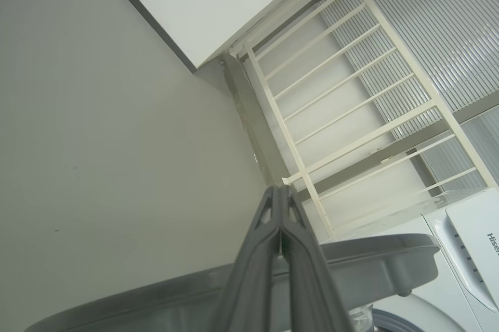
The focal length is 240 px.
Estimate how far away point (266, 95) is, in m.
1.651
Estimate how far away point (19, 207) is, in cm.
48.6
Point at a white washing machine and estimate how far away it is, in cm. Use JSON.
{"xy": [492, 292], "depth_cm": 38.4}
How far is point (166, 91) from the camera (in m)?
1.127
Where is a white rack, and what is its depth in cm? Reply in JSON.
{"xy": [434, 104], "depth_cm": 110.6}
